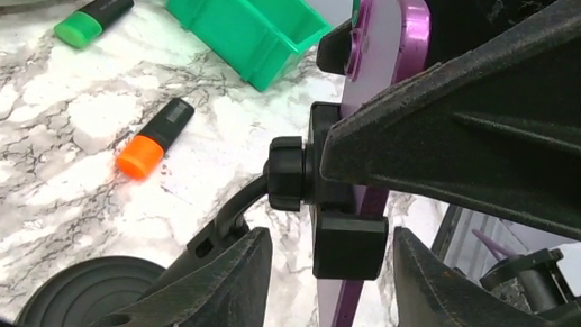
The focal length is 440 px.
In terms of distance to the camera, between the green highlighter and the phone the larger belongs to the green highlighter.
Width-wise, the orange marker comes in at 27 mm.
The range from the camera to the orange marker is 358 mm.
